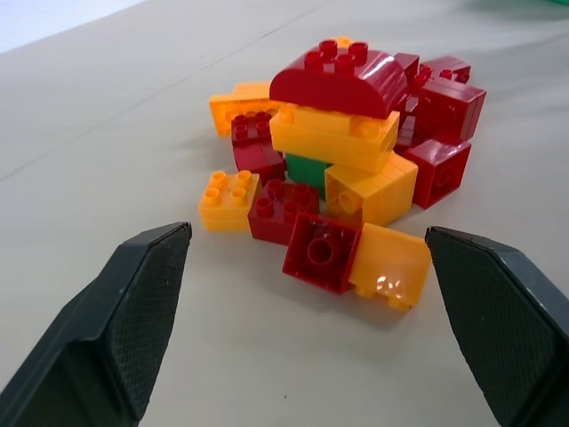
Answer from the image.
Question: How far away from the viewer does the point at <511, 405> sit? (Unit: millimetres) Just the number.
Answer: 66

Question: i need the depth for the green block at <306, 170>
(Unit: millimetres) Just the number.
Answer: 192

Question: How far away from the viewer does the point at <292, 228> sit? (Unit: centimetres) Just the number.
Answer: 17.0

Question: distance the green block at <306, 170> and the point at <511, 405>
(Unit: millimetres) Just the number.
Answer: 144

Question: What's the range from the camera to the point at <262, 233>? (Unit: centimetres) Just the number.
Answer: 18.2

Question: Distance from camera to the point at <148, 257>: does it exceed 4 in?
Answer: no

